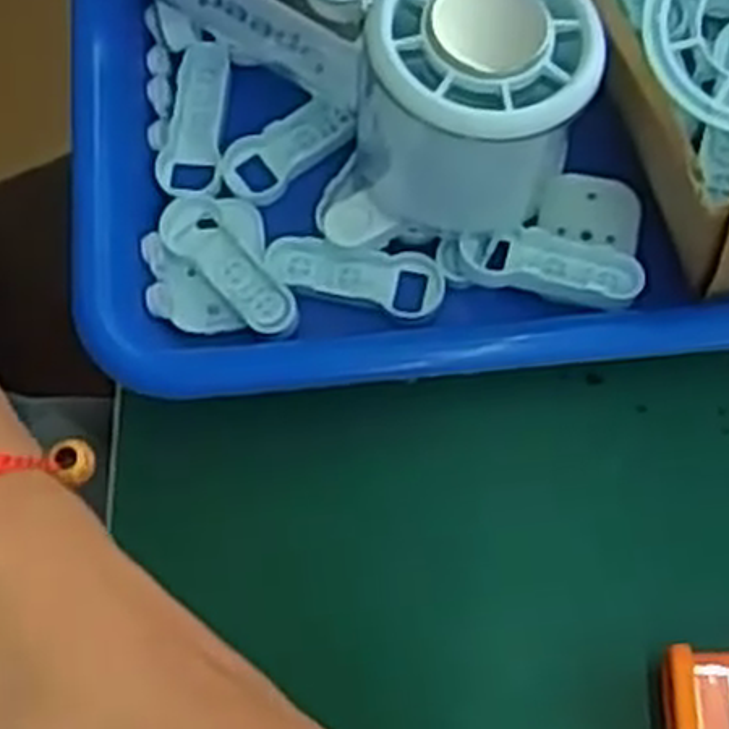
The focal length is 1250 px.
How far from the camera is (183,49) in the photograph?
1.220 feet

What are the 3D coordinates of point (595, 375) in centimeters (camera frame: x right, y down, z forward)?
(6.4, 0.3, 34.9)

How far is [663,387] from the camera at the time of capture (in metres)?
0.348

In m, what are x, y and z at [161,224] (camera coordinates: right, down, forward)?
(-0.058, -0.040, 0.355)

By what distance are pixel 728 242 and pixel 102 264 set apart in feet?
0.533

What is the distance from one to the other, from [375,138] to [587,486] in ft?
0.381

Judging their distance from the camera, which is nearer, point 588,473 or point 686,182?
point 686,182

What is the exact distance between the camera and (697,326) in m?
0.324

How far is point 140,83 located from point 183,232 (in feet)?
0.161

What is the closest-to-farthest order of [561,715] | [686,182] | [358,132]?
[686,182], [561,715], [358,132]

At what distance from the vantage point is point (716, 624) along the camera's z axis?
33.0 centimetres

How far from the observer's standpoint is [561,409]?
346 millimetres

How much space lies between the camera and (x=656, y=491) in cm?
34.1

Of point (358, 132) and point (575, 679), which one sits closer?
point (575, 679)

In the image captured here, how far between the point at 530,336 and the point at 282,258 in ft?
0.249

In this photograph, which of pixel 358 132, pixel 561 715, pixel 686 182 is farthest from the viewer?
pixel 358 132

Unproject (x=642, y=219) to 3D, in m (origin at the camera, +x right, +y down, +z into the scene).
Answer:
(0.079, -0.041, 0.354)

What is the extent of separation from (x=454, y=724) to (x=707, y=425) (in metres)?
0.106

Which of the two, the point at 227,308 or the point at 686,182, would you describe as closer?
the point at 686,182

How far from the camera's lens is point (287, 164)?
36.5cm

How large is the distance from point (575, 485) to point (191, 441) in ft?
0.343

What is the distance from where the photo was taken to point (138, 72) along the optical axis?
368mm

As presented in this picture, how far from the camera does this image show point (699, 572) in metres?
0.334
